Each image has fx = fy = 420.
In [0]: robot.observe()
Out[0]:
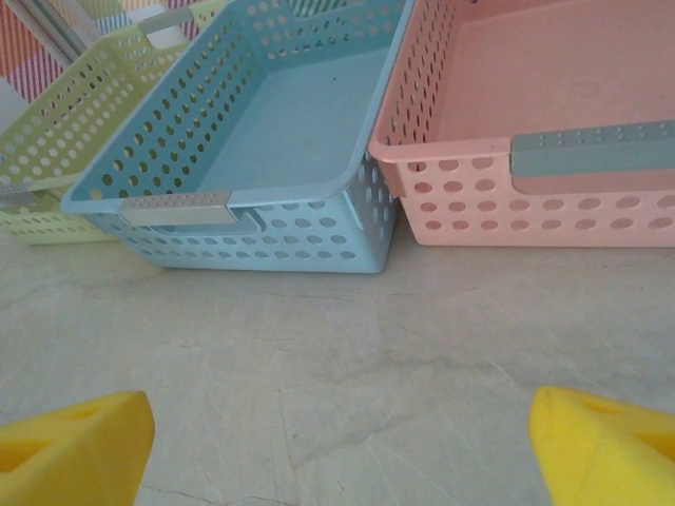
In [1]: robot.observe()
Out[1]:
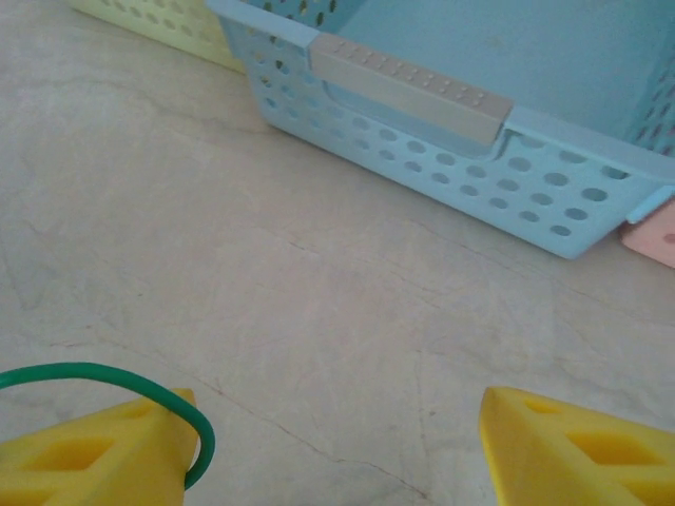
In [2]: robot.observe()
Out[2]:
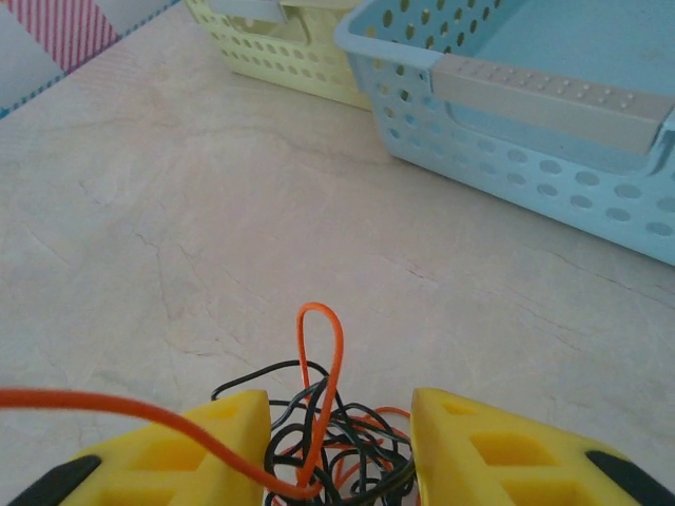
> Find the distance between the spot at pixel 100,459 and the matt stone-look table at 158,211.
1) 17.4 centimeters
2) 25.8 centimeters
2)
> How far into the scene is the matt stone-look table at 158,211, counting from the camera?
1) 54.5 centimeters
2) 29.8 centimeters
2)
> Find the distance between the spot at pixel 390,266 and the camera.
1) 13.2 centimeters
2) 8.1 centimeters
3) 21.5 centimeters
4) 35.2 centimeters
3)
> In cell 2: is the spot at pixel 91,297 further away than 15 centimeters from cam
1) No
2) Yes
2)
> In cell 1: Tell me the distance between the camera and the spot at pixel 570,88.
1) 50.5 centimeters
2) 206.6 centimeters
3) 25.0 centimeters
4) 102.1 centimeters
3)
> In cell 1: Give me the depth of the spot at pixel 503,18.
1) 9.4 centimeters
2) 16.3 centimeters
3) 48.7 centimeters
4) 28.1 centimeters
4)
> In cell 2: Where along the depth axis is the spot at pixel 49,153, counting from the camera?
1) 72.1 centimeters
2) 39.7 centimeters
2)
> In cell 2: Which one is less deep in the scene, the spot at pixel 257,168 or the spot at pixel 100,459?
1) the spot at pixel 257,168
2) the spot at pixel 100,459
2)
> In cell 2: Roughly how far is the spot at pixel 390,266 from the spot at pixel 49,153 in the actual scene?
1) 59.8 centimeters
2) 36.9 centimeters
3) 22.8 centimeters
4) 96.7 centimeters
2)
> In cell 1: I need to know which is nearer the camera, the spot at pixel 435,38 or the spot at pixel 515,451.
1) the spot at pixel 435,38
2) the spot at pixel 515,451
2)
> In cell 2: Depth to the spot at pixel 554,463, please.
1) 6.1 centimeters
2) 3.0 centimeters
1)
